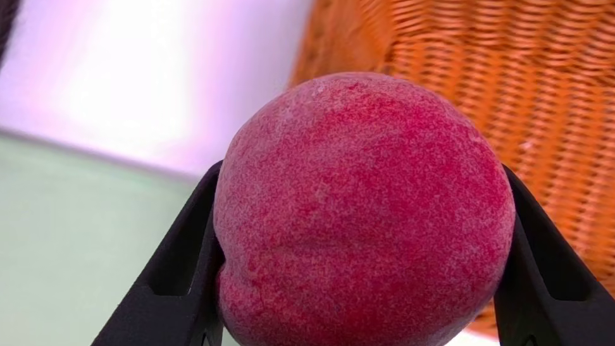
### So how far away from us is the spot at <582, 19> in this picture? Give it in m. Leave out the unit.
0.224

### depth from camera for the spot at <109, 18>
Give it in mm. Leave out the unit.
308

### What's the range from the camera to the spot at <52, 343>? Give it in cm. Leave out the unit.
27.4

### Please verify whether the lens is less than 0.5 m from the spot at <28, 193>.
yes

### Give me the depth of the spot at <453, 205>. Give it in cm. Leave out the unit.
7.7

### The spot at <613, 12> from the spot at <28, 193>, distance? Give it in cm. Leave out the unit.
37.9

